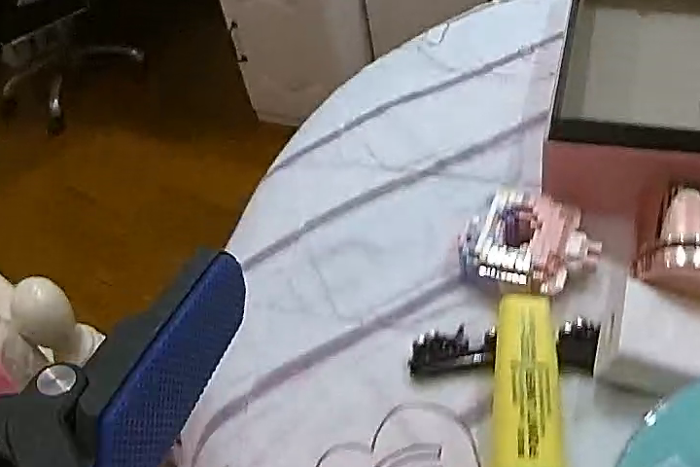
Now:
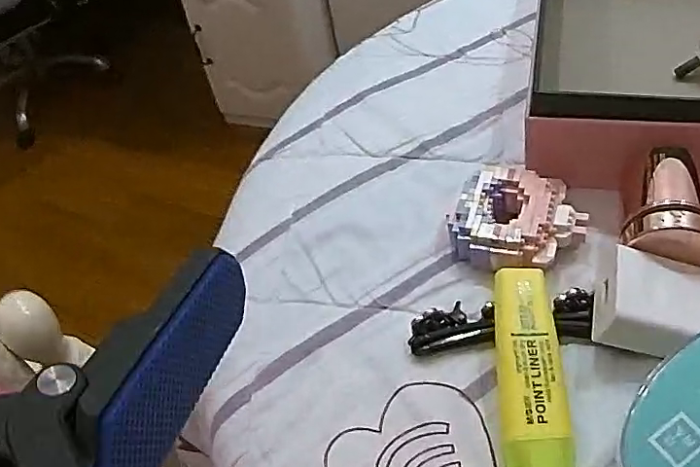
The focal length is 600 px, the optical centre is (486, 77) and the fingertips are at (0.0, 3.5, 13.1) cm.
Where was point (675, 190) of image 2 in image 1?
[690, 224]
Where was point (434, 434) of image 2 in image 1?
[425, 457]
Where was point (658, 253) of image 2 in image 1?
[669, 288]
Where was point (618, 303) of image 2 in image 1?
[623, 337]
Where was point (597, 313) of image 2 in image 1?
[601, 346]
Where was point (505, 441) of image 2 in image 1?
out of view
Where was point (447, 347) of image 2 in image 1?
[447, 371]
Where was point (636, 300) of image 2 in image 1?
[641, 335]
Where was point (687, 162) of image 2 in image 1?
out of view
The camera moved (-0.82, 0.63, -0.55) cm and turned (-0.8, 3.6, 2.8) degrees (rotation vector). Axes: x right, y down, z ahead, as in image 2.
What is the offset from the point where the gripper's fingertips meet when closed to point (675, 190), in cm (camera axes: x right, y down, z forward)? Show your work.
In image 1: (690, 224)
Lens distortion: too large to triangulate
Depth ≈ 25.5 cm
Right of the camera ≈ 8.4 cm
Down from the camera ≈ 5.0 cm
From the fingertips = (right, down, depth) − fingertips = (8.4, 5.0, 25.5) − (0.0, 3.5, 13.1) = (8.4, 1.5, 12.4) cm
Between the fingers? no
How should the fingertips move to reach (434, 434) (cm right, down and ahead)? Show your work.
In image 1: (425, 457)
Lens distortion: large, but it mostly cancels out here
Corrected for the turn = (425, 457) rotated by (0.8, -3.6, -2.8) degrees = (406, 452)
Parallax in x = 406 − 434 = -28 px
Pixels from centre = 406 − 486 = -80 px
Depth = (focal length × move right − pixels from centre × move ahead) ÷ parallax = (600 × (-0.82) − (-80) × (-0.55)) ÷ (-28) = (-492 − 44) ÷ (-28) = -536 ÷ (-28) = 19.1 cm
Right of the camera ≈ -1.9 cm
Down from the camera ≈ 13.0 cm
From the fingertips = (right, down, depth) − fingertips = (-1.9, 13.0, 19.1) − (0.0, 3.5, 13.1) = (-1.9, 9.5, 6.0) cm
Between the fingers? no
